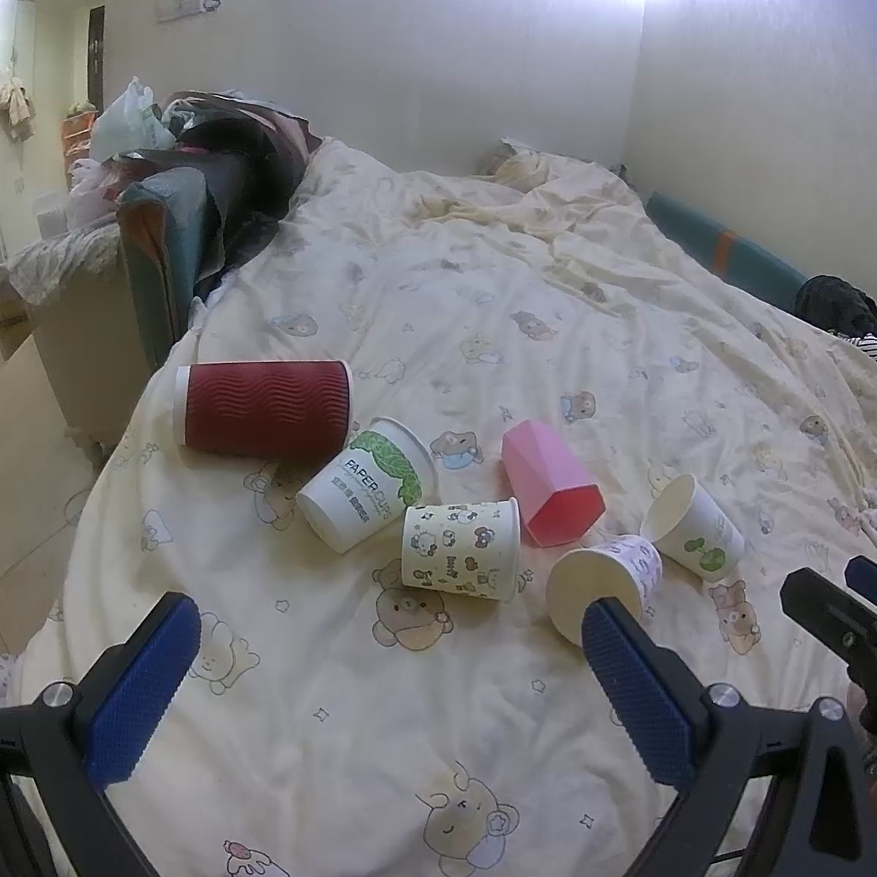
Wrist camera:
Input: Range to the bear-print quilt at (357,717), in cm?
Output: 22.0 centimetres
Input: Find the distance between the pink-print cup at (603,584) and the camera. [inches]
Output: 9.8 inches
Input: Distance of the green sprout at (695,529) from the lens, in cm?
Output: 29.4 centimetres
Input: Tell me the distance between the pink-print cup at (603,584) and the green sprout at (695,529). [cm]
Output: 12.1 centimetres
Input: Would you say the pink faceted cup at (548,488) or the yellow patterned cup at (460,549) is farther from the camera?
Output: the pink faceted cup
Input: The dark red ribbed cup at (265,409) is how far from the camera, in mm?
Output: 306 millimetres
